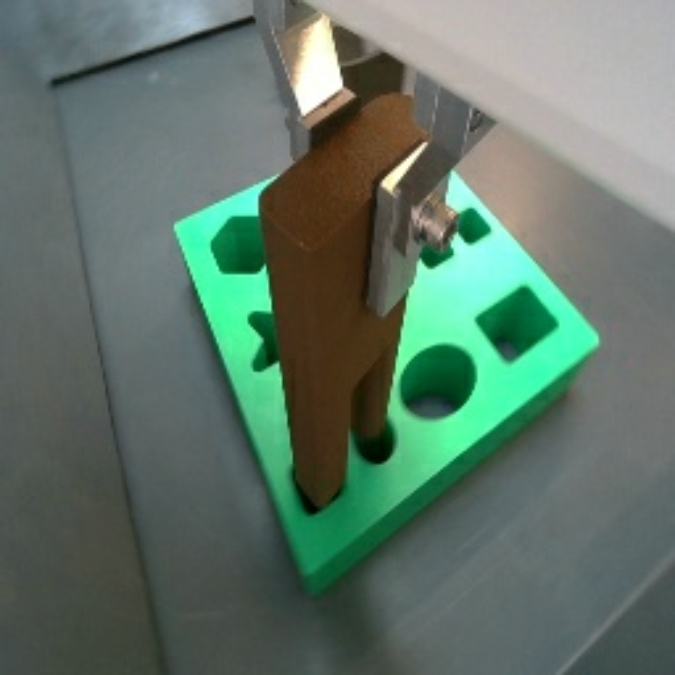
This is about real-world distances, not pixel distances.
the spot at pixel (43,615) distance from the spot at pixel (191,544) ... 8.5 centimeters
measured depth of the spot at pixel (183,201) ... 42.1 centimeters
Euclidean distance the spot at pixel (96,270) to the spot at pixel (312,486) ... 28.7 centimeters
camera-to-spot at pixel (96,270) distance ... 38.0 centimeters
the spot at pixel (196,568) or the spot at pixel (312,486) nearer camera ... The spot at pixel (312,486)
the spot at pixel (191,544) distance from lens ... 27.3 centimeters
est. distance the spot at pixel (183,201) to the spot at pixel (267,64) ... 21.3 centimeters
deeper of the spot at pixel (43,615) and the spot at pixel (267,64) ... The spot at pixel (267,64)
